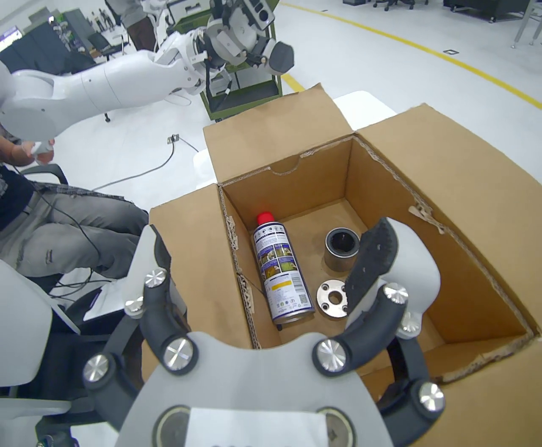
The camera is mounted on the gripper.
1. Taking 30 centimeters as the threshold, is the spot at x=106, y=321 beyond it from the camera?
yes
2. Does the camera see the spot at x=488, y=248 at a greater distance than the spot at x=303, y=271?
no
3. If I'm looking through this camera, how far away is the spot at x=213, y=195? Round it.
Roughly 30 centimeters from the viewpoint.
